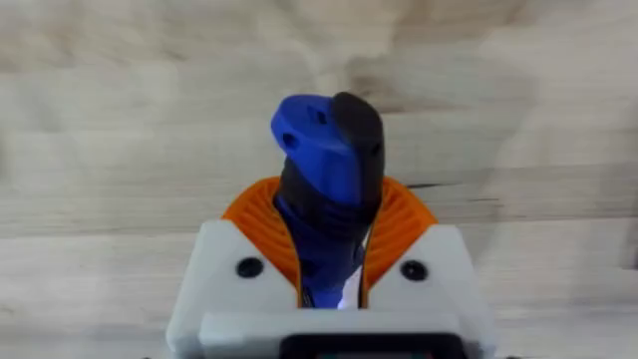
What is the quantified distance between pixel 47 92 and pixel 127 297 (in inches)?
7.31

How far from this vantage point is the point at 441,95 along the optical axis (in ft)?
0.837

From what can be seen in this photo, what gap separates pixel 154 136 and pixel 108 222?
0.092m

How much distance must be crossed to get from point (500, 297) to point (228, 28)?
0.997ft

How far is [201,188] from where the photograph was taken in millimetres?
293

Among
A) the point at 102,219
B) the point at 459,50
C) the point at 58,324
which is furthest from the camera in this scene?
the point at 58,324

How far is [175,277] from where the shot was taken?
0.322m

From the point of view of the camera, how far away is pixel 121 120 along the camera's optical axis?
0.277 meters

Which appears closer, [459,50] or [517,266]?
[459,50]

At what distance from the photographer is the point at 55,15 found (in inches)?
9.86

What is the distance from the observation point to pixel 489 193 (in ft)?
0.921

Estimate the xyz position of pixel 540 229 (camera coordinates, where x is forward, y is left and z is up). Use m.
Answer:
(0.289, -0.172, -0.044)

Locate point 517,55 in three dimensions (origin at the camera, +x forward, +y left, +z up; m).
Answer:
(0.241, -0.129, 0.079)

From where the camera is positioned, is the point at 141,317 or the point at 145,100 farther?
the point at 141,317

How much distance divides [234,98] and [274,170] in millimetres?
61

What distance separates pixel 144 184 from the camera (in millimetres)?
295

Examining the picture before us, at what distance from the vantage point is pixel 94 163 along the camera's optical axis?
11.45 inches

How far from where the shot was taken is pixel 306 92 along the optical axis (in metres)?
0.260

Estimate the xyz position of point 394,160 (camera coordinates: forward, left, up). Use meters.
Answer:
(0.275, -0.054, 0.011)

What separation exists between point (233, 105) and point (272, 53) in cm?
4.8

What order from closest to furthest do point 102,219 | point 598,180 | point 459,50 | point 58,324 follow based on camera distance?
point 459,50 → point 598,180 → point 102,219 → point 58,324

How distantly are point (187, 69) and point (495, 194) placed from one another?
0.247 metres
